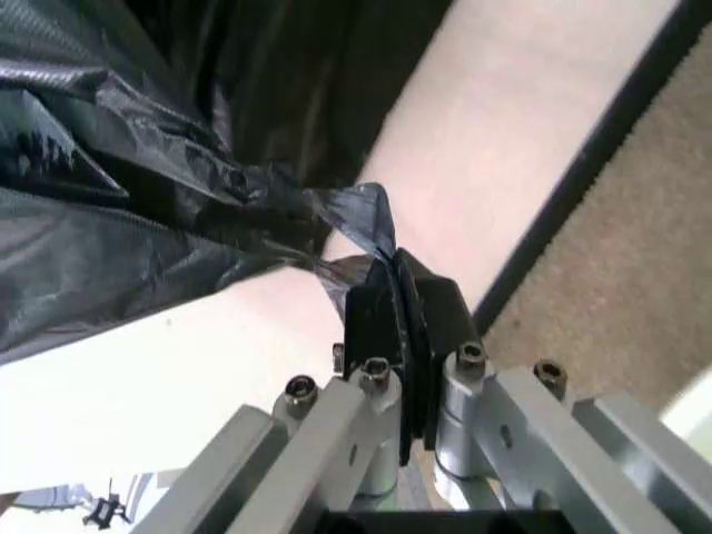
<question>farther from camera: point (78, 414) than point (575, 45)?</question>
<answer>Yes.</answer>
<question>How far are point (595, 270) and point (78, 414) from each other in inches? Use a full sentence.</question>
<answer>The vector from point (595, 270) to point (78, 414) has a length of 26.4 inches.</answer>
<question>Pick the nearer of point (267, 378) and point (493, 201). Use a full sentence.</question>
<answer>Of point (267, 378) and point (493, 201), the one in front from the camera's view is point (493, 201).</answer>
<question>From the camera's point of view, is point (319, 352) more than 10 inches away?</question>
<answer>Yes.</answer>
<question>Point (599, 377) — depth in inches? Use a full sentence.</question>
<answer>Relative to the camera, point (599, 377) sits at a depth of 18.2 inches.</answer>
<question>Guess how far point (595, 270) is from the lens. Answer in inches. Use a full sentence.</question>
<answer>From where the picture was taken, point (595, 270) is about 18.8 inches away.</answer>
